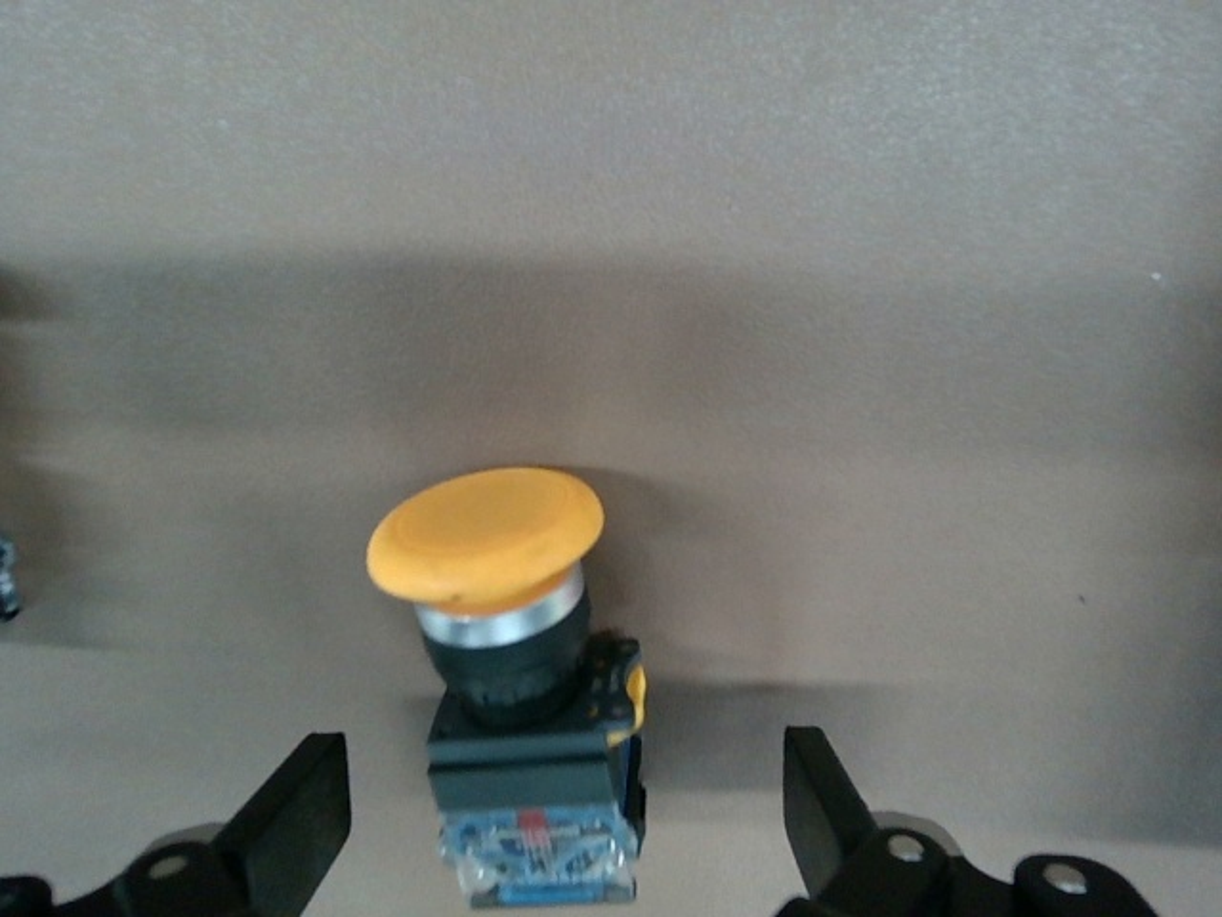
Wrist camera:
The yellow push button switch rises 3.1 centimeters from the tabletop.
